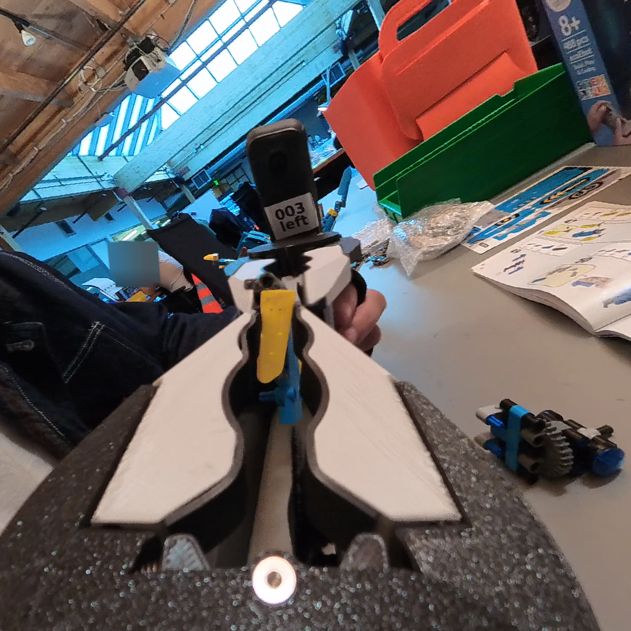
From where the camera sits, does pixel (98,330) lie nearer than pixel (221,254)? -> yep
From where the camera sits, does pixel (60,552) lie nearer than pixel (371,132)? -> yep
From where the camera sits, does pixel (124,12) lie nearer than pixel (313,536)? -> nope
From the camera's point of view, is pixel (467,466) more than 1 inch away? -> yep
